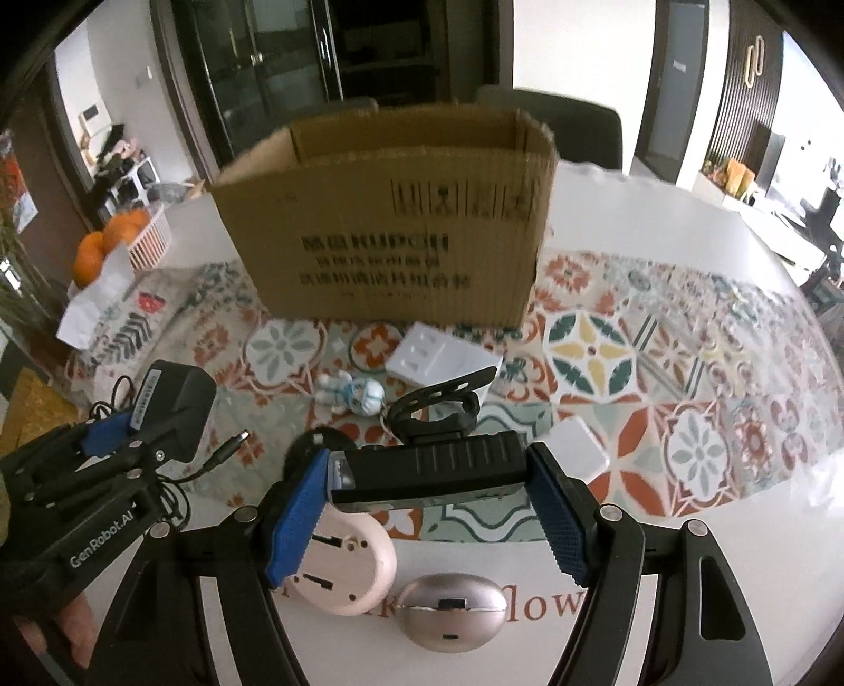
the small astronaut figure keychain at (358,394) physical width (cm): 2
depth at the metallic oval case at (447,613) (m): 0.14
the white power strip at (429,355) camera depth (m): 0.24
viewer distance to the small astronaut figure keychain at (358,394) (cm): 22
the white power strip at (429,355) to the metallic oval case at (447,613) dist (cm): 17
